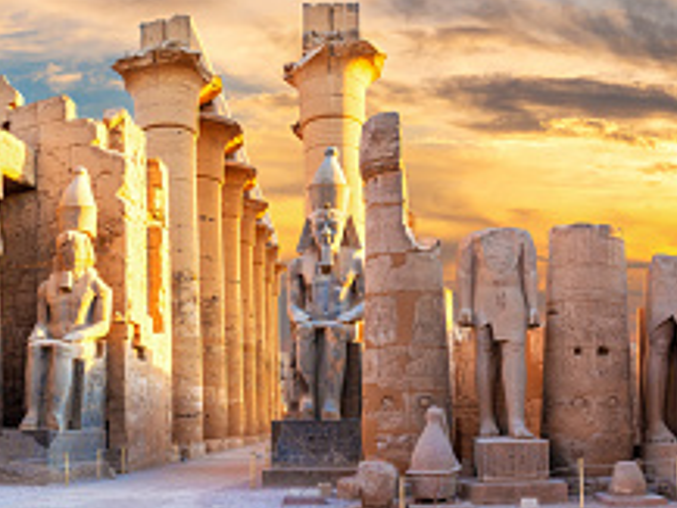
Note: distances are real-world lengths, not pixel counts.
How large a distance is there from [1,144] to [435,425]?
9.88m

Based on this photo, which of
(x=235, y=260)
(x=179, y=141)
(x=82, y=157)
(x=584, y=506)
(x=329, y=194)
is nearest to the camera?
(x=584, y=506)

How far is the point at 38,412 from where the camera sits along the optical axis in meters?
20.1

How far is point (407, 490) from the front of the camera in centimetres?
1486

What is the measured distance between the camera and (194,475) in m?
20.7

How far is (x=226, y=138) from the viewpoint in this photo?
30754 mm

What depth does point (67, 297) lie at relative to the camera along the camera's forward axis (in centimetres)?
2043

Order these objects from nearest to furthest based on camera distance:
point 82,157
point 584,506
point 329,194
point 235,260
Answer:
point 584,506 → point 329,194 → point 82,157 → point 235,260

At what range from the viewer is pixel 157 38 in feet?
90.7

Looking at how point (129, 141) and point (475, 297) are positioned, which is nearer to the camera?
point (475, 297)

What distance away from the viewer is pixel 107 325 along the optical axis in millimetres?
20787

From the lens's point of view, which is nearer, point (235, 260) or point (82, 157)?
point (82, 157)

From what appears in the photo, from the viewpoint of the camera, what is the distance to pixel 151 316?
23.0m

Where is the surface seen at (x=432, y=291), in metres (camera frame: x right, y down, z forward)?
(1.05, 0.42, 16.16)

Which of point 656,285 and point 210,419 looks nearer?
point 656,285

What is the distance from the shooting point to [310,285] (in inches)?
799

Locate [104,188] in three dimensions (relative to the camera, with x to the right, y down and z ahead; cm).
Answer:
(-351, -99, 2220)

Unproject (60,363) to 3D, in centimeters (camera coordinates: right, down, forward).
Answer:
(-374, 148, 2000)

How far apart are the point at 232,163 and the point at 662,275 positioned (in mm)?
17795

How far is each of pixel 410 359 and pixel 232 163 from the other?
58.2 feet

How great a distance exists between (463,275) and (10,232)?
399 inches

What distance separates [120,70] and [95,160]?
581 centimetres

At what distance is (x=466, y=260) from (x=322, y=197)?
343 cm
